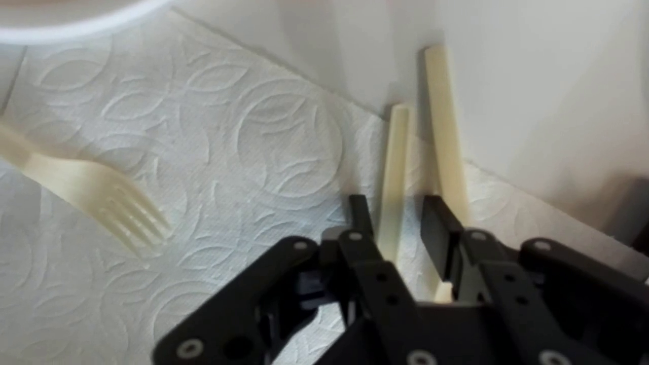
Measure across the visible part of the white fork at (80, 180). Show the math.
True size ≈ 2.1 cm
Endpoints: (66, 200), (94, 162)
Size in pixels = √((94 − 66)² + (200 − 162)²) = 47 px
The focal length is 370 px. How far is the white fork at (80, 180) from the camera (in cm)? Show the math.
Depth = focal length × true size ÷ size in pixels = 370 × 2.1 ÷ 47 = 16.5 cm
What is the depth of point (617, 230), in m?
0.186
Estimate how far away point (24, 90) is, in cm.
15.4
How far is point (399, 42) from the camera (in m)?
0.159
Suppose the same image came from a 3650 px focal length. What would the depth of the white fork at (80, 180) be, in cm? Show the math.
Depth = focal length × true size ÷ size in pixels = 3650 × 2.1 ÷ 47 = 163.1 cm
